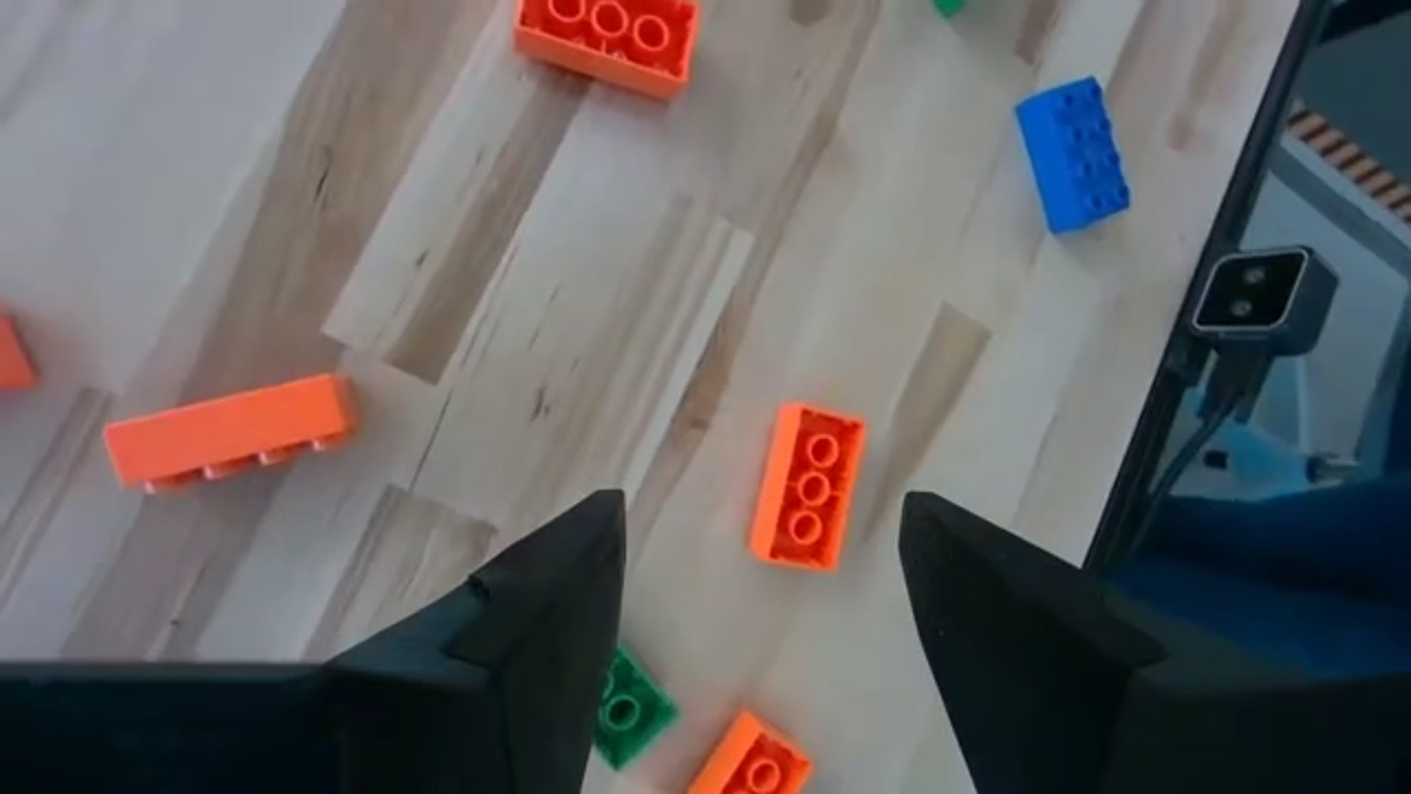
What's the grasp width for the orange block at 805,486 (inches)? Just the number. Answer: 1.5
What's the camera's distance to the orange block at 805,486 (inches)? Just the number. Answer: 11.9
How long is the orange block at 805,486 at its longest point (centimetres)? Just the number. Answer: 6.6
